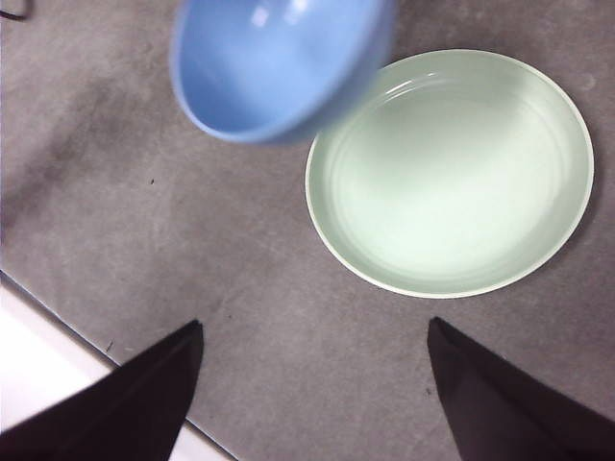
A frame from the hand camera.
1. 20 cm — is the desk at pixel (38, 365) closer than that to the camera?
Nope.
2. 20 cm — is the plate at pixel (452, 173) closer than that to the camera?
Nope.
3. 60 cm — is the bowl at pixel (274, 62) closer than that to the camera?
Yep.
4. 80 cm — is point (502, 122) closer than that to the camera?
Yep.
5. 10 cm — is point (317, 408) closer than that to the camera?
Nope.
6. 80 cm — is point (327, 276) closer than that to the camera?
Yep.
